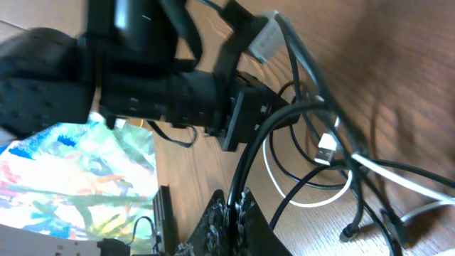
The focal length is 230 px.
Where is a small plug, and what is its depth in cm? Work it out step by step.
Position in the image: (350, 232)
Opposite edges: (341, 241), (355, 226)
Apparent size = √((355 - 341)² + (241 - 226)²) = 21 px
Actual size ≈ 2.0 cm
Distance = focal length × actual size / apparent size = 230 × 2.0 / 21 = 21.9 cm
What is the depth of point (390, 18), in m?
0.238
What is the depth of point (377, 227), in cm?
19.9
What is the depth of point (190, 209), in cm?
48.0
